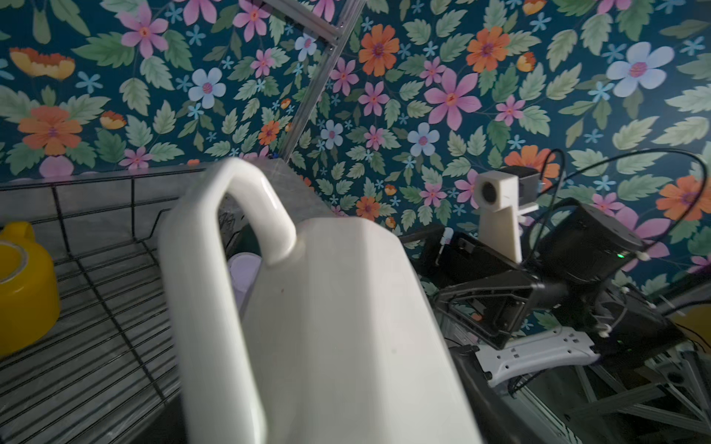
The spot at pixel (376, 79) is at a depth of 74 cm.
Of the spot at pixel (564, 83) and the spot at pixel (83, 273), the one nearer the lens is the spot at pixel (83, 273).
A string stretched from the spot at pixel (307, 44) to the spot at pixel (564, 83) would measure 63 cm.
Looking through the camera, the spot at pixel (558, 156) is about 58 cm away.
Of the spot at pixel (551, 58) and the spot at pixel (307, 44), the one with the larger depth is the spot at pixel (307, 44).
